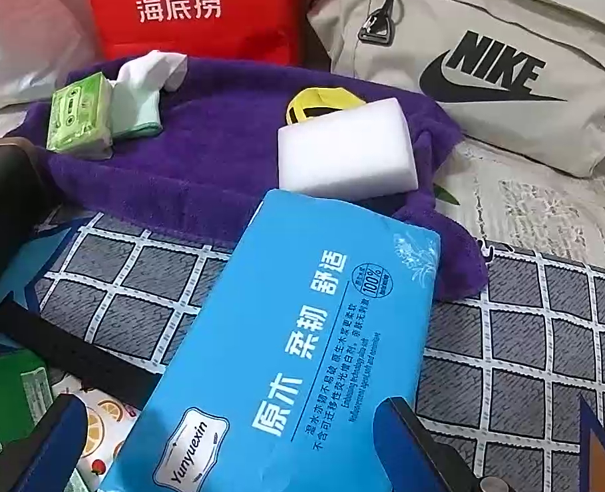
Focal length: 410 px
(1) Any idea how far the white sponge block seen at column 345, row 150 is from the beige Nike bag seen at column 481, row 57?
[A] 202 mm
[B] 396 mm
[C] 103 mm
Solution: [A] 202 mm
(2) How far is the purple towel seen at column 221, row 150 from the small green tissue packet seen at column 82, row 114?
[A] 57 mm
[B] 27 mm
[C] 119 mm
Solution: [C] 119 mm
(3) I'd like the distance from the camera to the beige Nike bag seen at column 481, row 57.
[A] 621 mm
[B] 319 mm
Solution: [B] 319 mm
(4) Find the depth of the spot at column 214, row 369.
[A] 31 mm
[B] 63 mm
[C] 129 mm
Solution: [C] 129 mm
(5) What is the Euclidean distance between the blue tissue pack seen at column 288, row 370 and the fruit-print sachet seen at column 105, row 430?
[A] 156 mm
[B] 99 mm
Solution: [B] 99 mm
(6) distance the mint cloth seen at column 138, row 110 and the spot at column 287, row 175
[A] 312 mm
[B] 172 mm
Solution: [B] 172 mm
